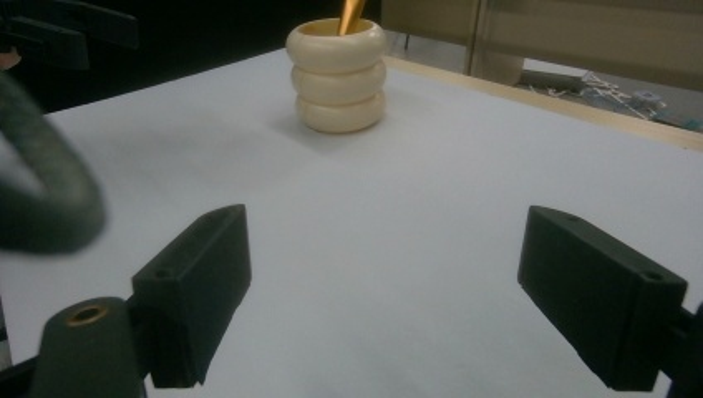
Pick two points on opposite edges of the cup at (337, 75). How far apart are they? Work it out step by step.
Actual size ≈ 9.7 cm
Edge pixels: (292, 75), (385, 75)
Size in pixels = 385 - 292 = 93 px
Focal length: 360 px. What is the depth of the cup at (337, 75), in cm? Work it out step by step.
Depth = focal length * actual size / size in pixels = 360 * 9.7 / 93 = 37.5 cm
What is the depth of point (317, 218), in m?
0.286
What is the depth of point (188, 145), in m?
0.389
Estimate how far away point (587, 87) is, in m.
2.066
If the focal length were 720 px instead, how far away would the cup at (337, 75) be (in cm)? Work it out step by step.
Depth = focal length * actual size / size in pixels = 720 * 9.7 / 93 = 75.1 cm
